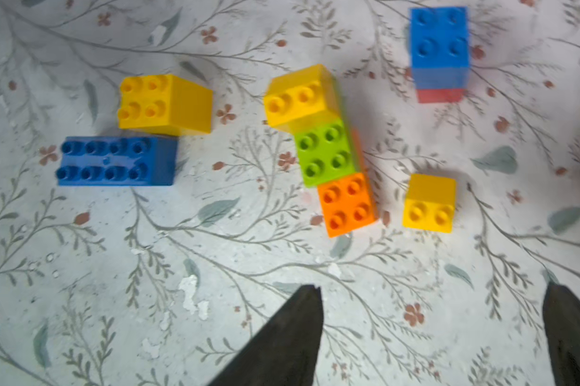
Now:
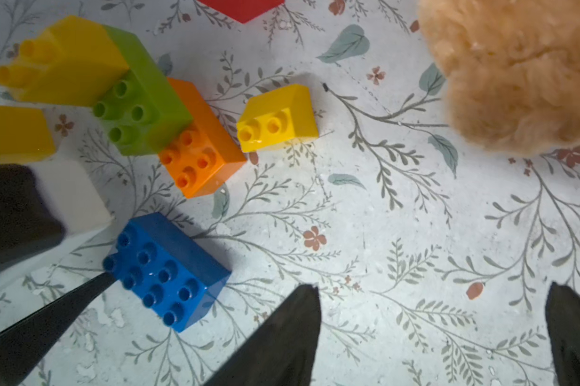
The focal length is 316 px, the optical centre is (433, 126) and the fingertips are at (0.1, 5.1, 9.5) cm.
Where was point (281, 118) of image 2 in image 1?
[447, 214]
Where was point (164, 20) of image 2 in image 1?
[351, 68]
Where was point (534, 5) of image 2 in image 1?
out of view
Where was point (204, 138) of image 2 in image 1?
[365, 194]
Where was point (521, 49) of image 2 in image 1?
out of view
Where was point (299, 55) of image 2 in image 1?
[456, 150]
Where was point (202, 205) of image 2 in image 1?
[324, 240]
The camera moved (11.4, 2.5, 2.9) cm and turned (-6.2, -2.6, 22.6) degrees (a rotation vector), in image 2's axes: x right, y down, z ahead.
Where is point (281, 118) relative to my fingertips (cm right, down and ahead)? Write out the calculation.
In image 1: (447, 214)
Lens distortion: small
Corrected for the turn = (447, 214) rotated by (6.2, 2.6, -22.6) degrees = (486, 165)
Shift in x = 486 - 281 = 205 px
Pixels from centre = 486 - 433 = 53 px
Depth = (focal length * move right - pixels from centre * move ahead) / shift = (316 * 11.4 - 53 * 2.9) / 205 = (3602.4 - 153.7) / 205 = 3448.7 / 205 = 16.8 cm
Right of the camera = (x - centre x) * depth / focal length = (281 - 433) * 16.8 / 316 = -8.1 cm
Down from the camera = (y - centre y) * depth / focal length = (118 - 126) * 16.8 / 316 = -0.4 cm
Offset = (right, down, depth) - fingertips = (-8.1, -0.4, 16.8) - (0.1, 5.1, 9.5) = (-8.2, -5.5, 7.3) cm
Between the fingers? no
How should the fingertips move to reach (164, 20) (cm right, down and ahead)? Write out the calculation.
In image 1: (351, 68)
Lens distortion: small
Corrected for the turn = (351, 68) rotated by (6.2, 2.6, -22.6) degrees = (342, 68)
Shift in x = 342 - 164 = 178 px
Pixels from centre = 342 - 433 = -91 px
Depth = (focal length * move right - pixels from centre * move ahead) / shift = (316 * 11.4 - (-91) * 2.9) / 178 = (3602.4 - (-263.9)) / 178 = 3866.3 / 178 = 21.7 cm
Right of the camera ≈ -18.6 cm
Down from the camera ≈ -6.8 cm
Offset = (right, down, depth) - fingertips = (-18.6, -6.8, 21.7) - (0.1, 5.1, 9.5) = (-18.7, -11.9, 12.2) cm
Between the fingers? no
